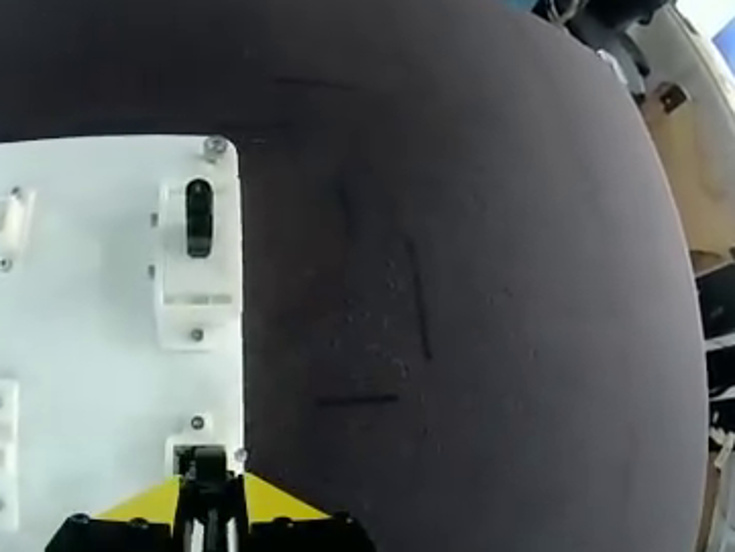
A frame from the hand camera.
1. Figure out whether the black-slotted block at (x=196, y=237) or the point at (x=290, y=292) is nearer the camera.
the black-slotted block at (x=196, y=237)
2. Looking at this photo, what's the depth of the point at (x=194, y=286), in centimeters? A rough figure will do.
about 13 cm
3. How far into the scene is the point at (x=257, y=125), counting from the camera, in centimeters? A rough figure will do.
about 19 cm
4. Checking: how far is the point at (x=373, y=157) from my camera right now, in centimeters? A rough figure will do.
about 21 cm
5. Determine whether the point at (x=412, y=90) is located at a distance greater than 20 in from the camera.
no
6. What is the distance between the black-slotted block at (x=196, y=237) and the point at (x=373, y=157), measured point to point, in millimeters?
about 116 mm
